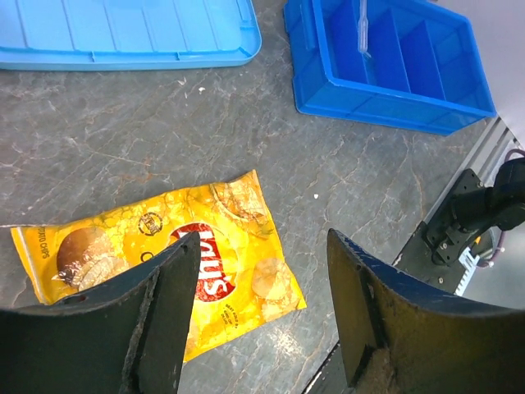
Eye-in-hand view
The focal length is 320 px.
**Question:** How far forward until the jaws are level with the bin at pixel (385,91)?
A) 50cm
B) 30cm
C) 11cm
D) 18cm
**Answer:** B)

**Question:** Please say if the bin is on the left or right of the tool.
A) left
B) right
**Answer:** B)

